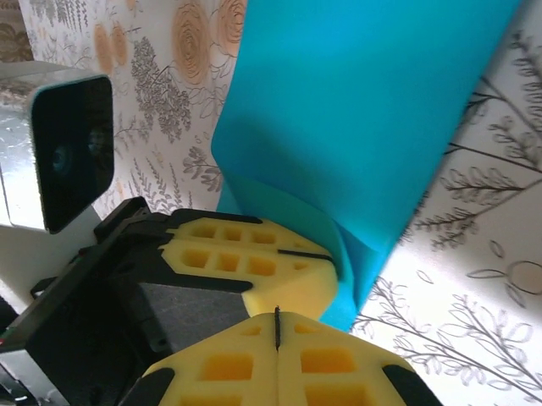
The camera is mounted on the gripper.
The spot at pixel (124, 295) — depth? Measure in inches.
4 inches.

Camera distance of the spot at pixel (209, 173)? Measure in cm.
19 centimetres.

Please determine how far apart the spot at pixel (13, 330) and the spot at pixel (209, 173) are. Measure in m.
0.12 metres.

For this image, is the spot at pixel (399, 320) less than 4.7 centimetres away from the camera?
No.

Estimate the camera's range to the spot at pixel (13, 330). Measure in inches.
4 inches.

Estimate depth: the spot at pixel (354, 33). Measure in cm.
10 centimetres.

